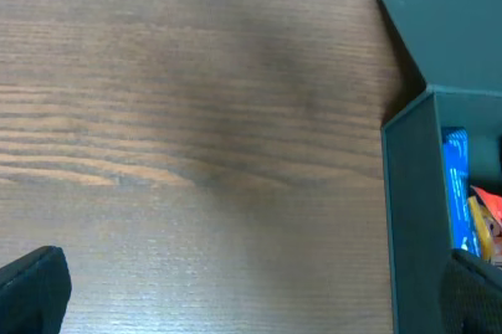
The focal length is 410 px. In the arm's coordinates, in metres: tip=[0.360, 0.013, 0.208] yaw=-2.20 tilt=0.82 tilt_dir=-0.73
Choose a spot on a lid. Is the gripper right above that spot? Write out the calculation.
Lid: pixel (500, 40)
Going straight down, the gripper lands at: (216, 274)
Gap right in the picture ≈ 0.224 m
Gap up in the picture ≈ 0.183 m
Picture right, in the arm's axes = (cos(yaw), sin(yaw)) = (cos(-2.20), sin(-2.20)) = (-0.589, -0.808)
Picture up, in the arm's axes = (-sin(yaw), cos(yaw)) = (0.808, -0.589)
Move = gap right × picture right + gap up × picture up = 0.224 × (-0.589, -0.808) + 0.183 × (0.808, -0.589) = (0.016, -0.289) m
Target = tip + move = (0.360, 0.013) + (0.016, -0.289) = (0.376, -0.276) m
Length of the move = √(0.016² + (-0.289)²) = 0.289 m
Lined up (within 0.02 m)? 0.289 ≥ 0.02, so no
